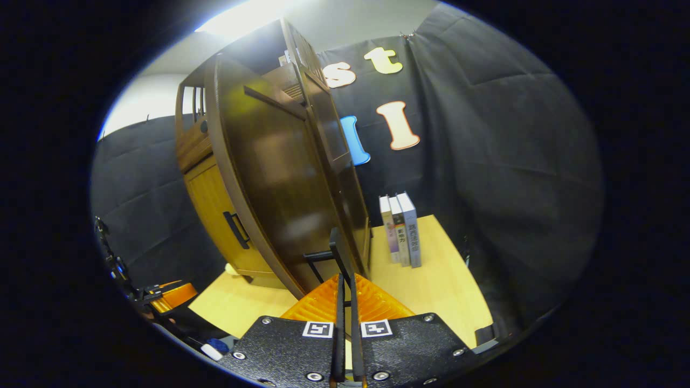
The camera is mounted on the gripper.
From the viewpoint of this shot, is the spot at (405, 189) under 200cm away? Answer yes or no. Yes
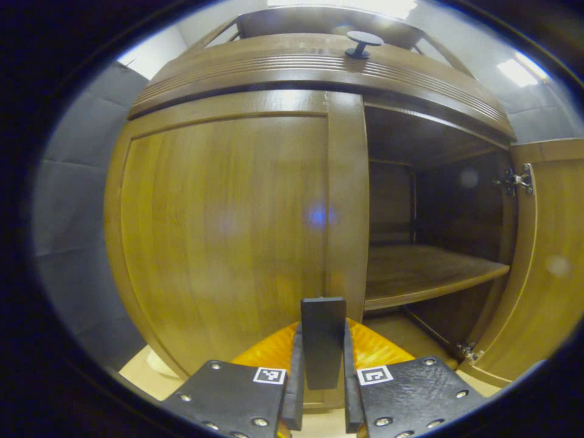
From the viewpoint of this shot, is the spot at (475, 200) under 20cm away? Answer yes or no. No
